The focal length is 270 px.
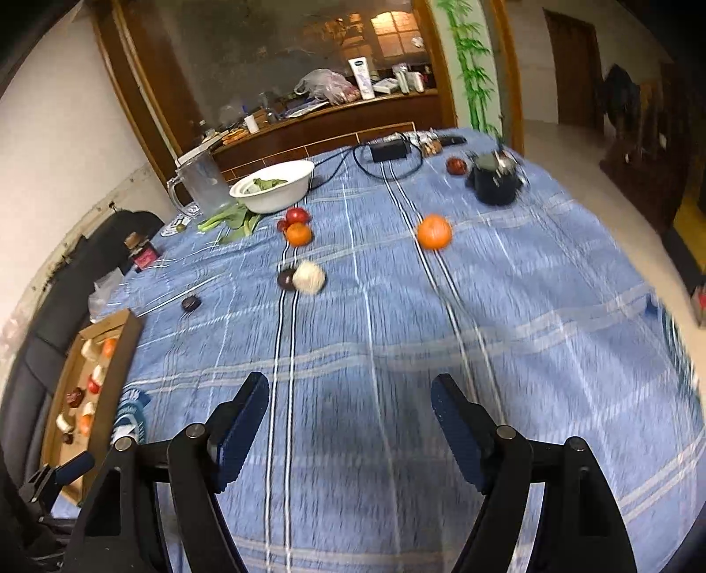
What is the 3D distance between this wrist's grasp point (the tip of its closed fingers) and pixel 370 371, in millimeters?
71

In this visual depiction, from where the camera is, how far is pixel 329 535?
12.4cm

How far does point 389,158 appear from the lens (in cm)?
46.4

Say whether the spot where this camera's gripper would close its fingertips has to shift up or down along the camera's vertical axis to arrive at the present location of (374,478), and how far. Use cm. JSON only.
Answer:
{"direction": "down", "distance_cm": 7.4}

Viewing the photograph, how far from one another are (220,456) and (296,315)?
200mm

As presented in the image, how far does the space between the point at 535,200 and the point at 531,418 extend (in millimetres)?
268

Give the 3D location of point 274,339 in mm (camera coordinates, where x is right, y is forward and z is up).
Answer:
(-70, 248, -33)

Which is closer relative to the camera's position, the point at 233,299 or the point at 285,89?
the point at 233,299

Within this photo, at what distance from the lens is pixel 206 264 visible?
380mm

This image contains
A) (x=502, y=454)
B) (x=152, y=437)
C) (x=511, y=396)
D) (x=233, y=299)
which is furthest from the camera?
(x=233, y=299)

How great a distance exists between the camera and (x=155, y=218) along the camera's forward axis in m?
1.180

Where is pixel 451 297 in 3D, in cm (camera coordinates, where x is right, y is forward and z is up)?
(8.7, 21.9, 0.6)

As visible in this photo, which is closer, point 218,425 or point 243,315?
point 218,425

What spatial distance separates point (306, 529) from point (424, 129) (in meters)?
1.025

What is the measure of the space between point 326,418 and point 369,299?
0.368 ft

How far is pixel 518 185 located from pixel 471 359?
0.254 metres

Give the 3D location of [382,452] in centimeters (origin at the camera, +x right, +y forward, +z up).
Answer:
(2.2, 15.5, -9.5)

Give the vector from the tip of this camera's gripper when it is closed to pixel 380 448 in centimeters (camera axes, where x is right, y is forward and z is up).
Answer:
(2.0, 2.8, -5.7)

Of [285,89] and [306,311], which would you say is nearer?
[306,311]

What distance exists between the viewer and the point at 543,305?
0.597 feet

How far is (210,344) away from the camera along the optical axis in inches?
10.51

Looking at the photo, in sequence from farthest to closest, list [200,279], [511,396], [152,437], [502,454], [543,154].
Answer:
[543,154]
[200,279]
[152,437]
[511,396]
[502,454]

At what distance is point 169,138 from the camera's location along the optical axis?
3.108 ft

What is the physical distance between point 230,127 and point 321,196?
1.069m

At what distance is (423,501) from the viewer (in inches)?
4.97

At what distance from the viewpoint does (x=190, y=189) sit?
1.463ft

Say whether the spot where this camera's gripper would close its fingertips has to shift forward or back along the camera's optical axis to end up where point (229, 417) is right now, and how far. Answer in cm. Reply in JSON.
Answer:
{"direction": "back", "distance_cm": 5.1}
